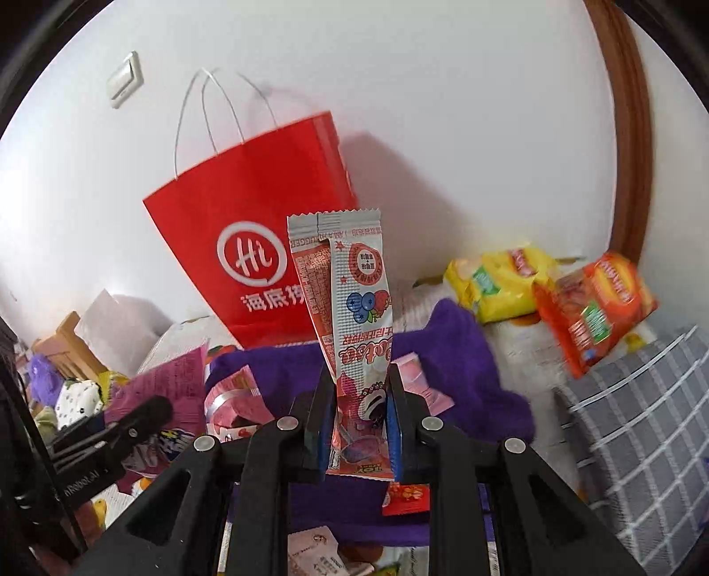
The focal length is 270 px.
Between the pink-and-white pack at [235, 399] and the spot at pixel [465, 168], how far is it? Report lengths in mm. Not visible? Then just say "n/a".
403
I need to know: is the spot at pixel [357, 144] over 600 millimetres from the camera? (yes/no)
no
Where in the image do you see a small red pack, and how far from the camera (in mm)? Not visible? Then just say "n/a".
[408, 496], 167 millimetres
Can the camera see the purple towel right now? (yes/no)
yes
